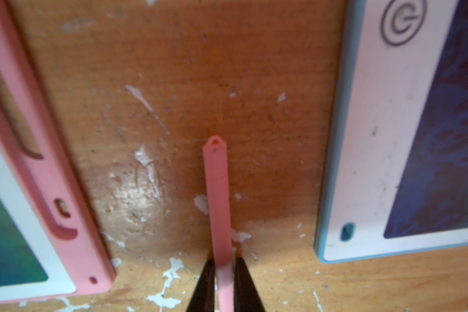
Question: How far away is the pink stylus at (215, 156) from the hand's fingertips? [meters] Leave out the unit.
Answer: 0.059

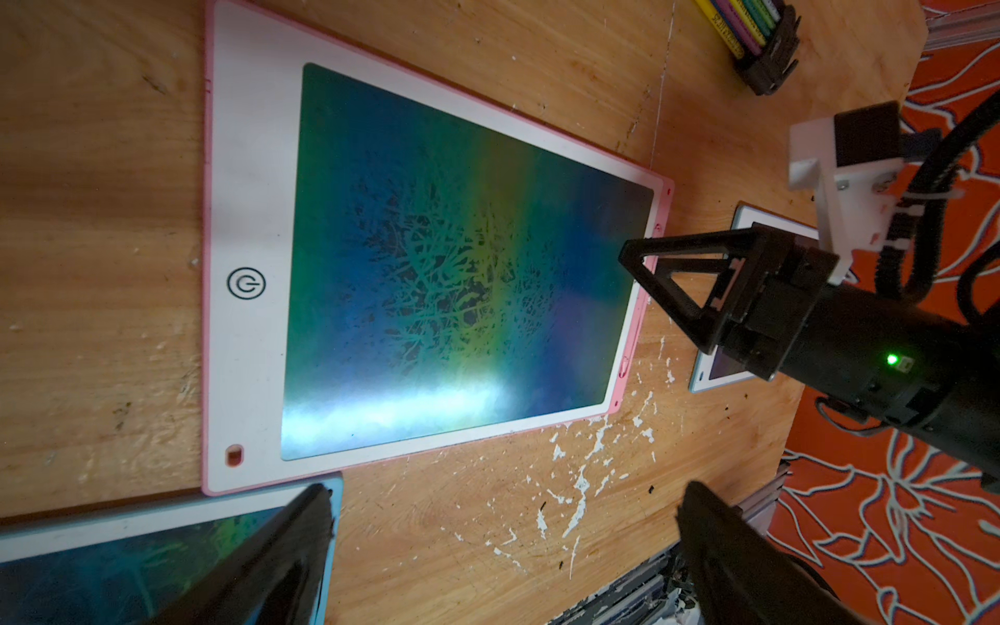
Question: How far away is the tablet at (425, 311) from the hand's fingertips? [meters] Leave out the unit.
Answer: 0.116

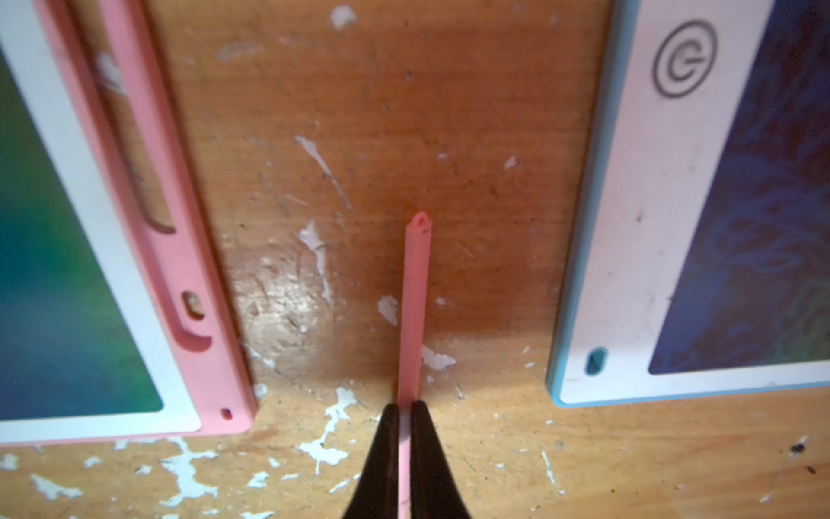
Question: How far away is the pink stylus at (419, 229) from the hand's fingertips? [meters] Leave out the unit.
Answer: 0.061

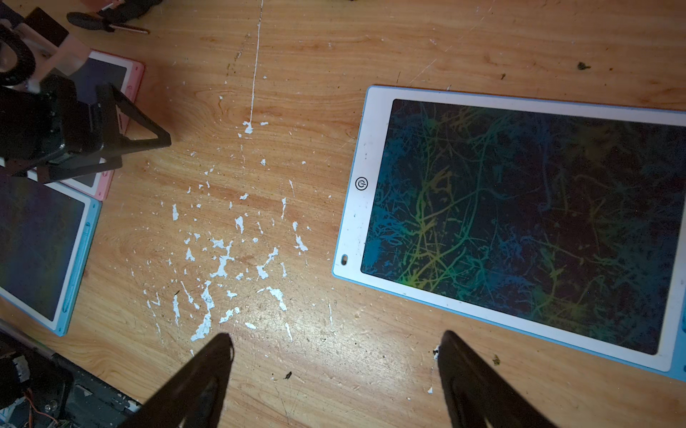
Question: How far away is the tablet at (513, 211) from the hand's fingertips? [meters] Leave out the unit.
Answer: 0.200

